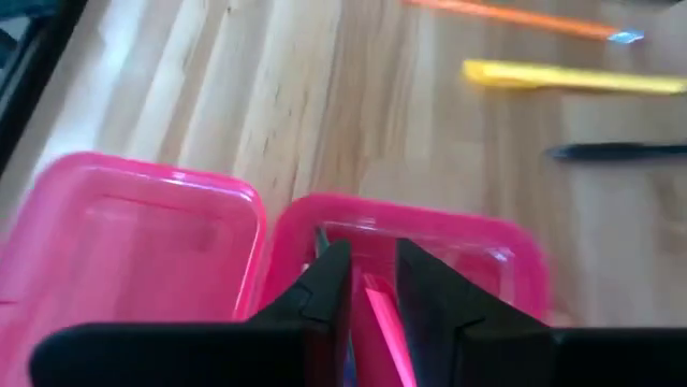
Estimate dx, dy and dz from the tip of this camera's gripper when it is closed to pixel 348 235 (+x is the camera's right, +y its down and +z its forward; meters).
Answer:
(-0.009, 0.006, 0.109)

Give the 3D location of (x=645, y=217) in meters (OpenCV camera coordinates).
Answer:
(0.178, 0.013, 0.204)

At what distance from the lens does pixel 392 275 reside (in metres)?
0.206

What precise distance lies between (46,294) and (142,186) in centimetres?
8.7

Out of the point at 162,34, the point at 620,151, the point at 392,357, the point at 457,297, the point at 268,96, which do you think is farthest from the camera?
the point at 162,34

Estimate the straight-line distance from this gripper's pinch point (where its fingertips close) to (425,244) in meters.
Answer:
0.106

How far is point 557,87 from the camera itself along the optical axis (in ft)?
0.789

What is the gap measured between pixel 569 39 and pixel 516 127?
87 millimetres

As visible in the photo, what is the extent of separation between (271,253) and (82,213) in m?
0.148

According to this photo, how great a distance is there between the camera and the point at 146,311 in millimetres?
218

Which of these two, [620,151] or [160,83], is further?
[160,83]

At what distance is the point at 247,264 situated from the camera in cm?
21.9

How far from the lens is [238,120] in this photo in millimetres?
260

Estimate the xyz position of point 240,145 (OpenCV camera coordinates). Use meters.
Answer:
(-0.076, -0.037, 0.253)

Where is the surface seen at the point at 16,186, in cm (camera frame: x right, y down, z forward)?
(-25.0, -0.8, 26.1)

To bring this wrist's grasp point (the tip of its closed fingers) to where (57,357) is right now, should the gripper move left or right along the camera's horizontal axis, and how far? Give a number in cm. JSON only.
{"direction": "left", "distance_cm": 3.9}

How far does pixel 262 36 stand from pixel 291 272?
0.648 feet

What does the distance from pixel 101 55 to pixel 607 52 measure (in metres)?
0.404

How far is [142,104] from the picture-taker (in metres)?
0.276

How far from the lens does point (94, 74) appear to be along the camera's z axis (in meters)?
0.293

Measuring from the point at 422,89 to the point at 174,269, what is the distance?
0.210 m

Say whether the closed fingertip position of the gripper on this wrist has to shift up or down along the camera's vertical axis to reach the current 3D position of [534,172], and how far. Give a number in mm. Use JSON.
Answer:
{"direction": "up", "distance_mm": 34}

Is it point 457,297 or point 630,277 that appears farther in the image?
point 630,277

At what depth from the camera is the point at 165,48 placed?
295 millimetres

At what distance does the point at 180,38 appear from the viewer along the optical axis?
297 millimetres

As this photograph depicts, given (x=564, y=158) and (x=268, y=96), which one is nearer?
(x=564, y=158)

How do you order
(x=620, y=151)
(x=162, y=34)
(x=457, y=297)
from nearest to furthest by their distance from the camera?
(x=457, y=297) < (x=620, y=151) < (x=162, y=34)
